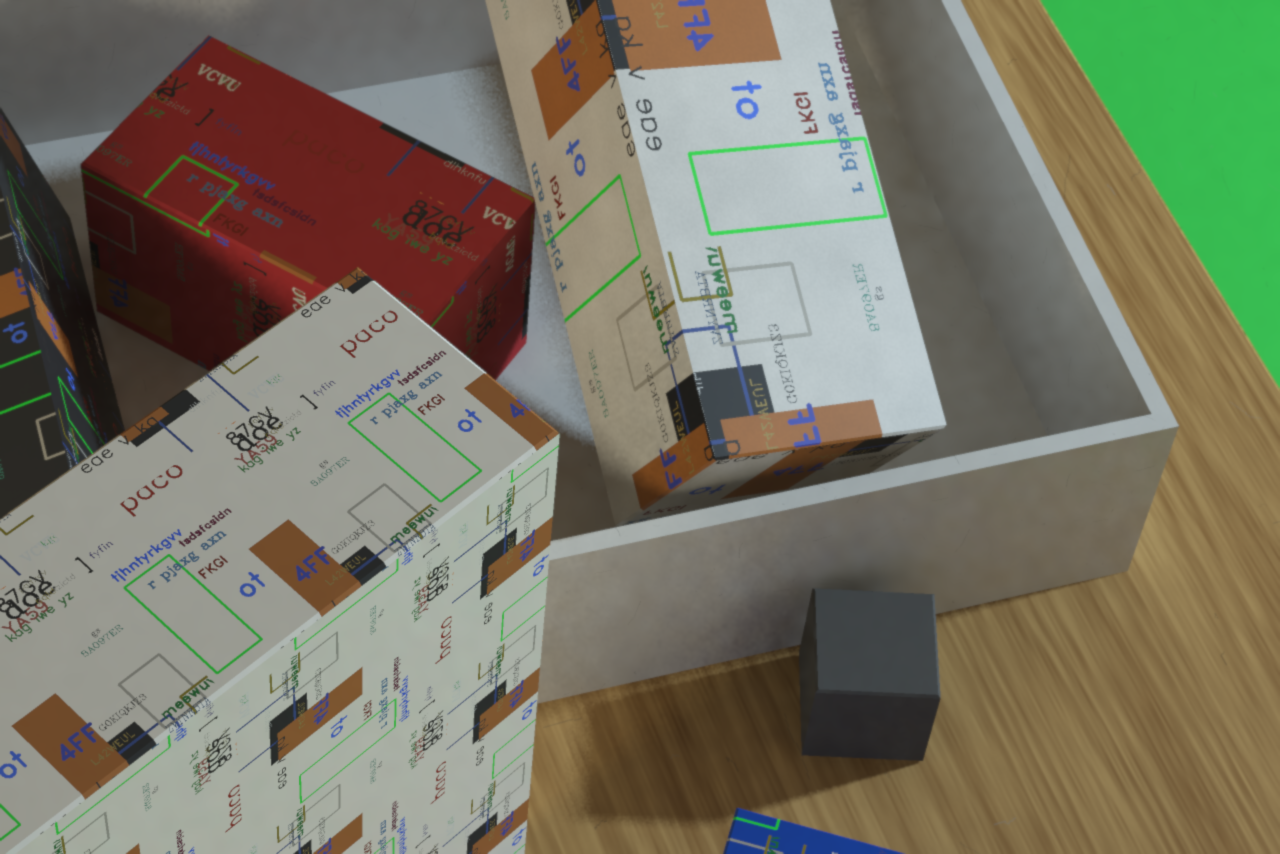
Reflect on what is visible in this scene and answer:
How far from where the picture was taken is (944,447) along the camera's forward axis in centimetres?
96.4

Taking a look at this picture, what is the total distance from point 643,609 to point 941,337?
174 millimetres

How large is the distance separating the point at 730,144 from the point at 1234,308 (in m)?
1.304

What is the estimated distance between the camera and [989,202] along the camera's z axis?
3.213 ft

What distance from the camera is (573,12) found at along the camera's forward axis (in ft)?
2.894

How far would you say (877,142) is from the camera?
1.043 m

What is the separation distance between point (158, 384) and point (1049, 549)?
0.285 m

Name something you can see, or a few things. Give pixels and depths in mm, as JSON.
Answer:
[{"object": "box", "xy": [293, 216], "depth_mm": 909}]

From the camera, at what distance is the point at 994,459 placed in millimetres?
872

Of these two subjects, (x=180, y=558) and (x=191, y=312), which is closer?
(x=180, y=558)

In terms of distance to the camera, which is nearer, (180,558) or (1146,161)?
(180,558)

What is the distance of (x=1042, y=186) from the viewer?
938mm

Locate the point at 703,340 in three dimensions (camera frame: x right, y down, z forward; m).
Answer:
(0.018, -0.024, 0.847)

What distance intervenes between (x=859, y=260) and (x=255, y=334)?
191 mm

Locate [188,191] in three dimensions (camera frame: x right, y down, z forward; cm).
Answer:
(-13.7, -7.1, 91.2)

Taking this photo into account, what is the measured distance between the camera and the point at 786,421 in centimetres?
85.0

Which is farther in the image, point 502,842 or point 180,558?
point 502,842

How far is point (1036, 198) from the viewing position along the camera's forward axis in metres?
0.940
